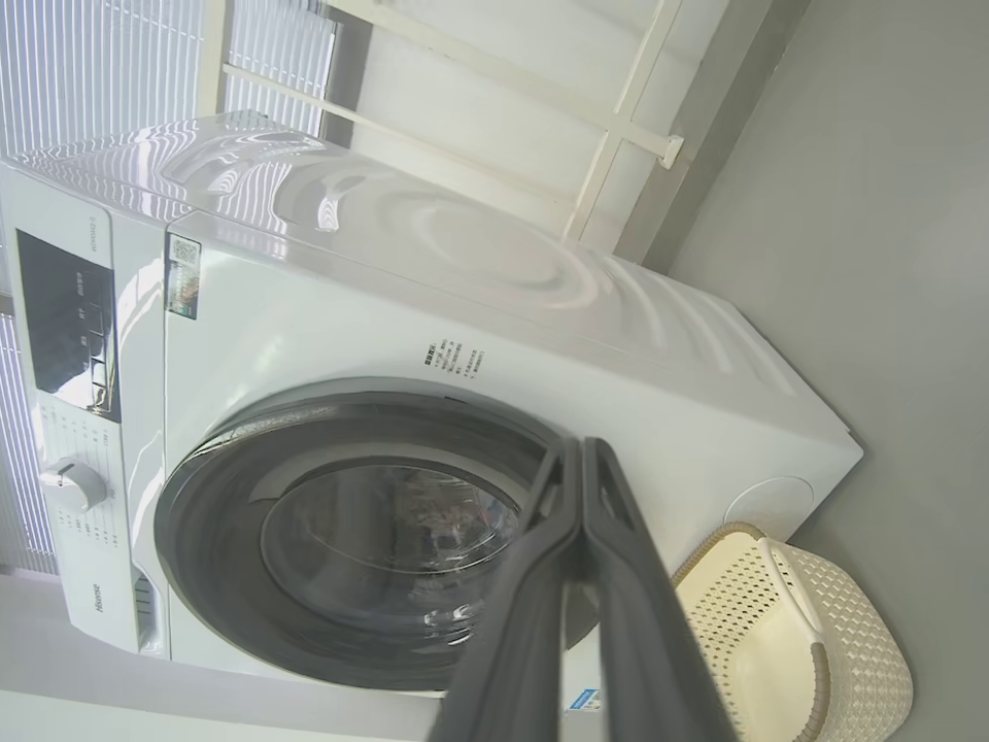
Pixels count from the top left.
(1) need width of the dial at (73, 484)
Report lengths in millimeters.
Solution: about 57 millimeters
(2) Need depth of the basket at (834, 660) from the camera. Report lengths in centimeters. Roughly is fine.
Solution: about 41 centimeters
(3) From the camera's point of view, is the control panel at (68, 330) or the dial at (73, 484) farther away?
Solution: the dial
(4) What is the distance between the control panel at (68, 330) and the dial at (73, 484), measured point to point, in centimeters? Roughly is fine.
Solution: about 16 centimeters
